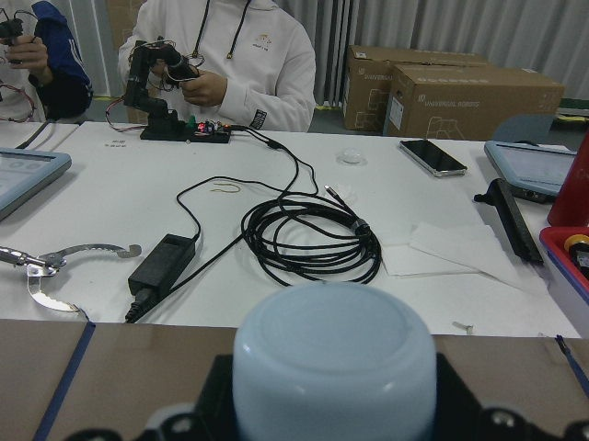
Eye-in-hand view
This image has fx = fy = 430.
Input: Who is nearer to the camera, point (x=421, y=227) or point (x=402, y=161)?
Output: Point (x=421, y=227)
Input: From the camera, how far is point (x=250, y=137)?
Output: About 1006 millimetres
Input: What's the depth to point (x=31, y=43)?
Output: About 1037 millimetres
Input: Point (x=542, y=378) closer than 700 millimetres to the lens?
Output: Yes
